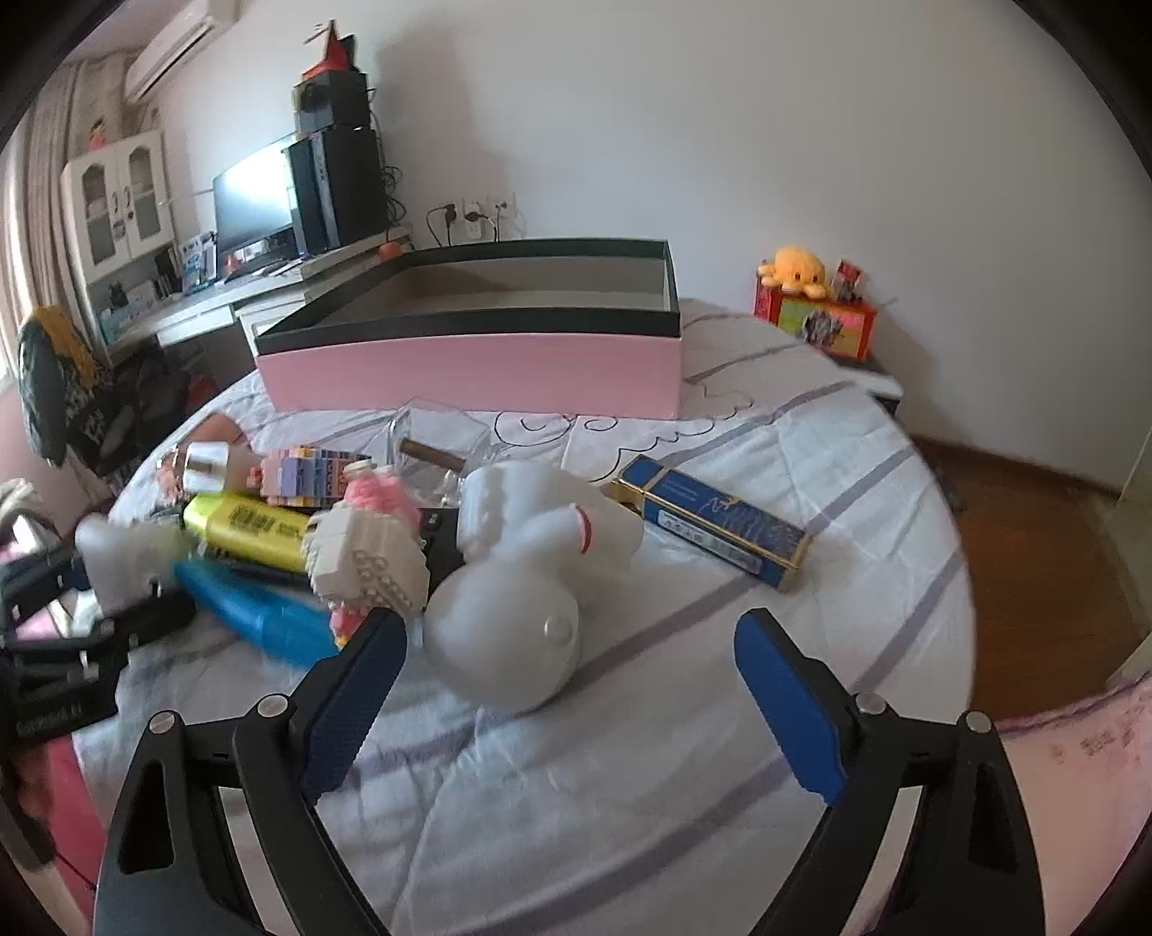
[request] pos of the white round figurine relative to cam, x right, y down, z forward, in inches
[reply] (-0.4, 1.0, 4.1)
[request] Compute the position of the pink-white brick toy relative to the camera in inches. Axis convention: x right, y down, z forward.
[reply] (-2.0, 0.6, 4.2)
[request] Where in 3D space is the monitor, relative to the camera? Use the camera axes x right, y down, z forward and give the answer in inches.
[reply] (-43.5, -40.4, 39.8)
